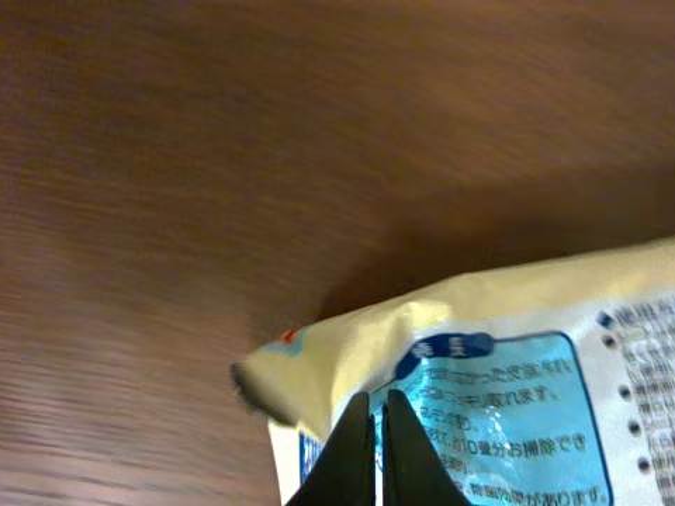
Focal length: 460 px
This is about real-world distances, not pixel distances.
**Question:** The spot at 616,479 and the spot at 73,183: distance? Round it.
**Answer:** In the real scene, the spot at 616,479 and the spot at 73,183 are separated by 16 cm, point to point.

**Question:** how much farther is the spot at 165,183 compared to the spot at 622,30
Round it.
**Answer:** The difference in camera distance, the spot at 165,183 minus the spot at 622,30, is 3 cm.

**Question:** In the actual world, the spot at 622,30 is how far from the spot at 221,436? Round it.
**Answer:** The distance from the spot at 622,30 to the spot at 221,436 is 16 cm.

